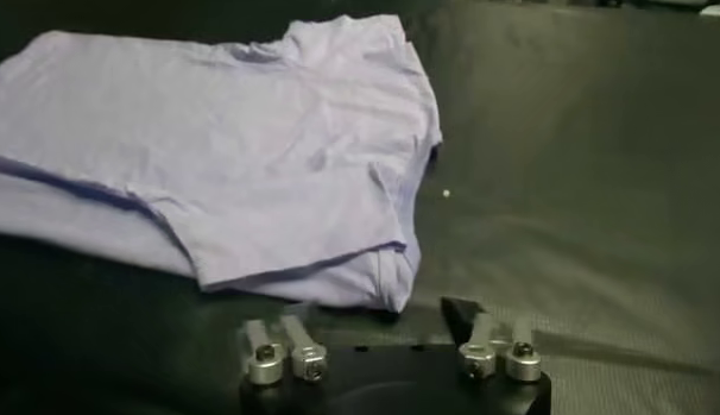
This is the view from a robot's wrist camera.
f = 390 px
Question: The surface at (660, 283) is how far from the camera?
Answer: 28.4 centimetres.

Question: Nearer to camera: the surface at (480, 201), or the surface at (459, 291)?
Answer: The surface at (459, 291).

Question: depth of the surface at (346, 335)
Answer: 27.5 centimetres.

Question: Compared to the surface at (178, 356), how much farther from the lens is the surface at (196, 178)?
Answer: 9.1 centimetres.

Question: Could you estimate how far the surface at (475, 249) is from the camera?
Answer: 31.6 centimetres.

Question: How far is the surface at (480, 201) from the surface at (660, 283)?
Answer: 14.5 centimetres.

